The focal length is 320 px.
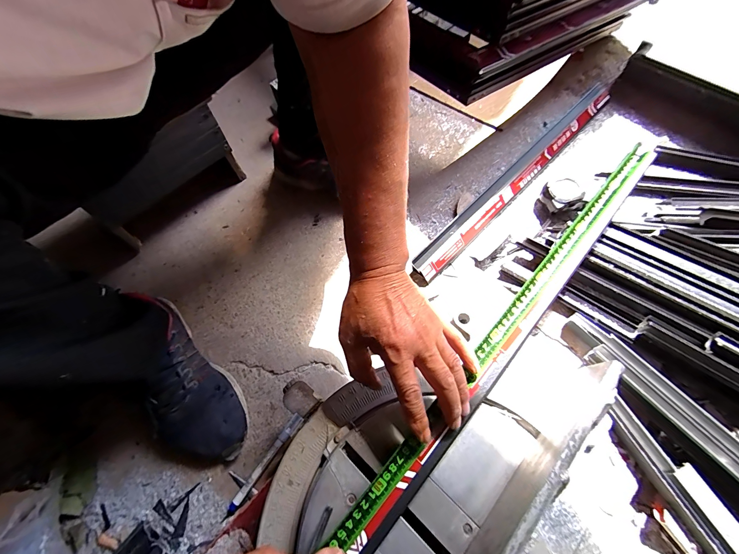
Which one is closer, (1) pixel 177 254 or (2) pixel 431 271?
(2) pixel 431 271

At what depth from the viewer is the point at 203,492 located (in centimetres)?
42.0

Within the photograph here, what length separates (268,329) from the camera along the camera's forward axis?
51.9 centimetres

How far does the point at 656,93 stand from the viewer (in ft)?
2.277

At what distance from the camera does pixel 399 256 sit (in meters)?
0.323

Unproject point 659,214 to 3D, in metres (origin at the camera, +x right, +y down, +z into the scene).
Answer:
(0.507, -0.109, 0.551)

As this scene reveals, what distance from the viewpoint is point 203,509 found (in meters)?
0.411

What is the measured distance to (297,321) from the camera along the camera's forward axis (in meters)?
0.522

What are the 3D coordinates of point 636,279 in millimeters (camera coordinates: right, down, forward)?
(389, 4, 459)

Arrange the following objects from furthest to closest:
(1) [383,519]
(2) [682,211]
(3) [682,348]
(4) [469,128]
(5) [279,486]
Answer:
(4) [469,128]
(2) [682,211]
(3) [682,348]
(5) [279,486]
(1) [383,519]

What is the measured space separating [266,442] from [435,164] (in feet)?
1.946

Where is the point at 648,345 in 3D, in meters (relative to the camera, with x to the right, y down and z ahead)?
(0.381, 0.093, 0.430)

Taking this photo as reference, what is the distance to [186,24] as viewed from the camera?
226 mm

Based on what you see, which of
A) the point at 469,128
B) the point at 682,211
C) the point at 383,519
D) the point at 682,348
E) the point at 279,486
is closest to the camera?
the point at 383,519

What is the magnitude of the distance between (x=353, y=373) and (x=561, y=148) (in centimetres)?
63.1

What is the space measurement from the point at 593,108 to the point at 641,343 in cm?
52.7

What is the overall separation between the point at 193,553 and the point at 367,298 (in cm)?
39.7

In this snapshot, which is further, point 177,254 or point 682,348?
point 177,254

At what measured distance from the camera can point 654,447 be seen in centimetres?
37.4

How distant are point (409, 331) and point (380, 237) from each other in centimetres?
9.5

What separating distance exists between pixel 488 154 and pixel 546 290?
15.60 inches

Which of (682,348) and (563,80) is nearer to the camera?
(682,348)

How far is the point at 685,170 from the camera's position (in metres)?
0.597
